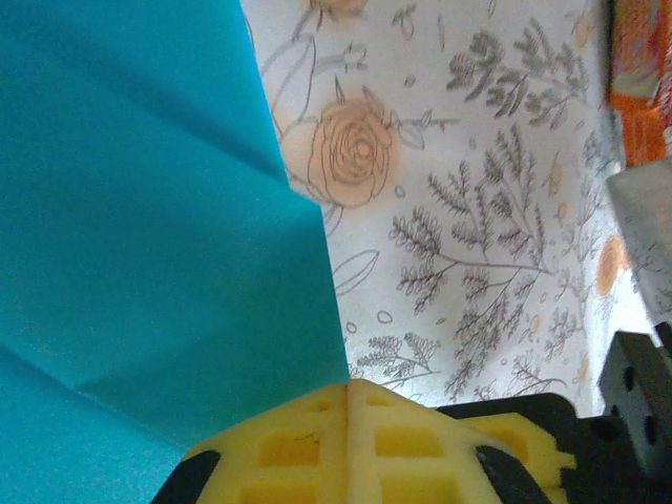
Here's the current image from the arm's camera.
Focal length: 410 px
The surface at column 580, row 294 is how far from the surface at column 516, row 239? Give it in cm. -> 9.1
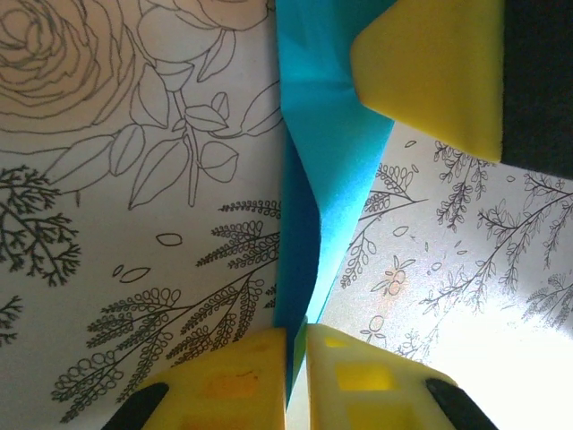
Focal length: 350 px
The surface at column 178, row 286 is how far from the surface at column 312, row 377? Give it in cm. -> 3.6
